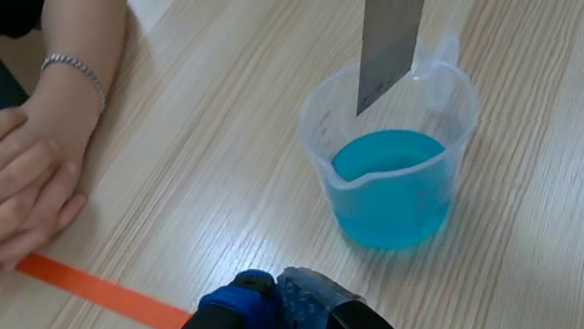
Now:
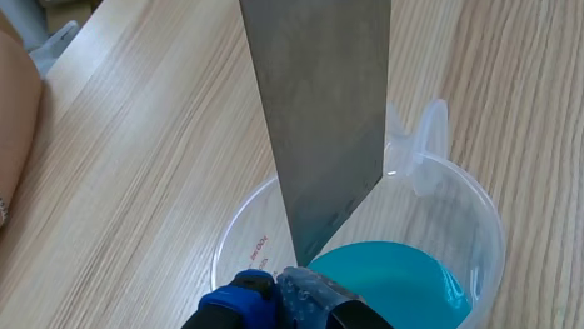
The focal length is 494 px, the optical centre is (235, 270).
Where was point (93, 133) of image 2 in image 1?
[175, 50]
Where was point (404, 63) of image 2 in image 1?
[434, 16]
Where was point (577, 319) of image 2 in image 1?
[525, 193]
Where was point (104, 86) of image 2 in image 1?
[184, 14]
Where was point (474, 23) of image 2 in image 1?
out of view
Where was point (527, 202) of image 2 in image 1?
[506, 120]
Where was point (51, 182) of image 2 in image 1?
[140, 85]
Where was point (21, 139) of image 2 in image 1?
[116, 49]
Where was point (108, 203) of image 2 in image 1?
[190, 103]
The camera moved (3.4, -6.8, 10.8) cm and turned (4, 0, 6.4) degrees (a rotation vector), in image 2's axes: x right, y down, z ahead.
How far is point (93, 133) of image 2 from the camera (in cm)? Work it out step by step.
Match in image 1: (175, 50)
Lens distortion: small
With the camera's turn undone = (175, 50) rotated by (-4, 0, -6.4) degrees = (155, 98)
Parallax in x = 155 - 93 = 62 px
Pixels from centre = 155 - 235 = -80 px
Depth = (focal length · move right - pixels from centre · move ahead) / parallax = (494 · 3.4 - (-80) · 10.8) / 62 = (1679.6 - (-864)) / 62 = 2543.6 / 62 = 41.0 cm
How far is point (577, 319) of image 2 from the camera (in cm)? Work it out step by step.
Match in image 1: (525, 193)
Lens distortion: small
With the camera's turn undone = (525, 193) rotated by (-4, 0, -6.4) degrees = (514, 197)
Parallax in y = 197 - 319 = -122 px
Pixels from centre = 197 - 270 = -73 px
Depth = (focal length · move down - pixels from centre · move ahead) / parallax = (494 · (-6.8) - (-73) · 10.8) / (-122) = (-3359.2 - (-788.4)) / (-122) = -2570.8 / (-122) = 21.1 cm
